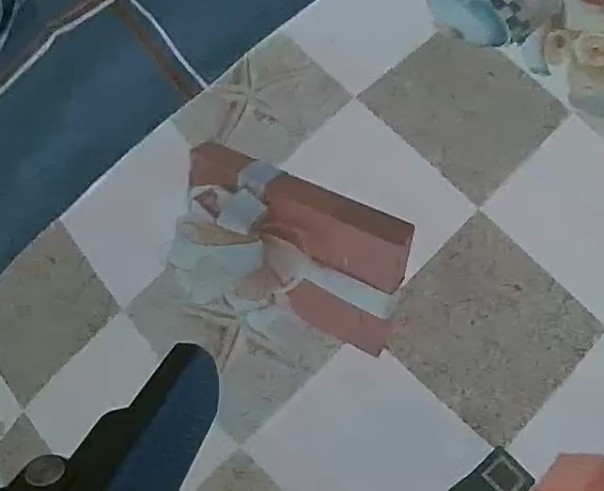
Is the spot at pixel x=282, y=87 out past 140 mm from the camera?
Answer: yes
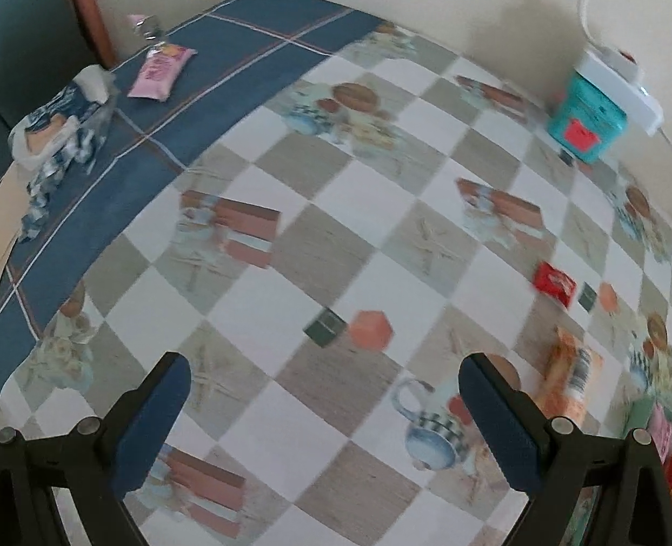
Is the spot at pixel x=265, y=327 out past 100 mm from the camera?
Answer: yes
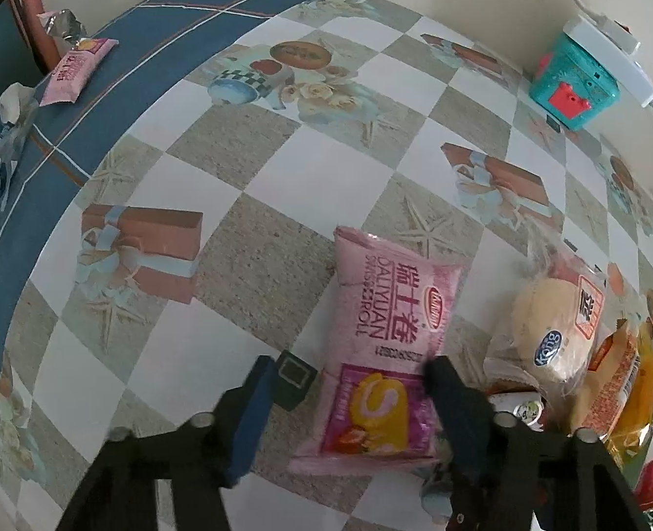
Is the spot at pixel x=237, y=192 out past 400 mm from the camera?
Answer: no
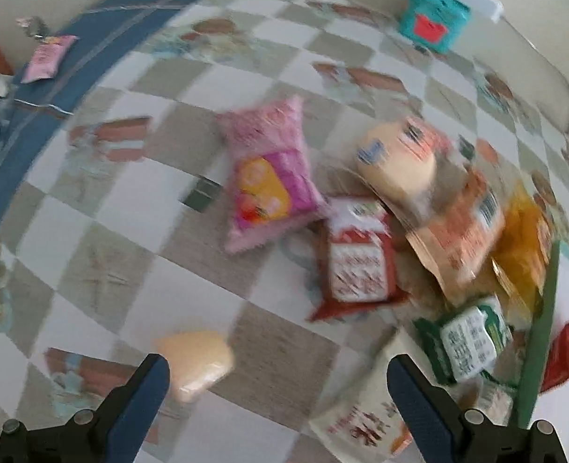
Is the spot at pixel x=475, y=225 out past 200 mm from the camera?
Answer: no
